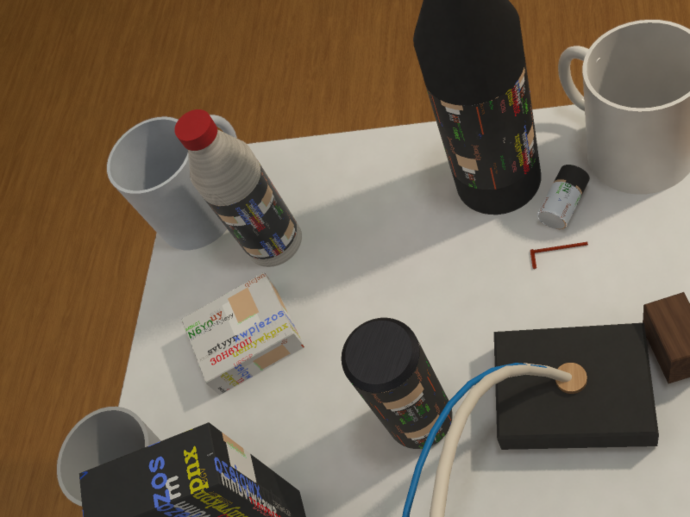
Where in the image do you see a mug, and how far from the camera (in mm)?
(172, 198), 722 mm

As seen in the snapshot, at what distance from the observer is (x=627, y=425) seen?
56.5cm

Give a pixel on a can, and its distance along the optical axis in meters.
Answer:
(396, 380), 0.519 meters

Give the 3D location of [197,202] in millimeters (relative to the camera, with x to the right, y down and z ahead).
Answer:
(-134, -51, 743)

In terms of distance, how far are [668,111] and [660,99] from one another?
0.383ft

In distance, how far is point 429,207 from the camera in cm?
73.7

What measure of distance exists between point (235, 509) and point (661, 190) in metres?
0.430

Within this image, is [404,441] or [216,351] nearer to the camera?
[404,441]

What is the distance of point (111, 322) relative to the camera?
1678 mm

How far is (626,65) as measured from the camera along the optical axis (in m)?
0.672

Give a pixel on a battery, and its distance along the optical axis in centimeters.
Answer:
[563,196], 67.4 centimeters

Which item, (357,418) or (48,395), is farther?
(48,395)

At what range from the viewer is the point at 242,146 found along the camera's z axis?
2.151 feet

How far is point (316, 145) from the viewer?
2.662 ft

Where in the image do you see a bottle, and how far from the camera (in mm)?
(238, 190), 655 mm

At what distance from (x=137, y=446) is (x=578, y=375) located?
0.358m

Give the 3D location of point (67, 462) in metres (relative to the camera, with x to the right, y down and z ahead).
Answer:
(-0.212, 0.156, 0.622)

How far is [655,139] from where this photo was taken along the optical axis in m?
0.619

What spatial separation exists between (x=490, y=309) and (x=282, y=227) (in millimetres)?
195

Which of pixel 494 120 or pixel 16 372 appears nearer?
pixel 494 120

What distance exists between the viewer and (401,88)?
1768 millimetres
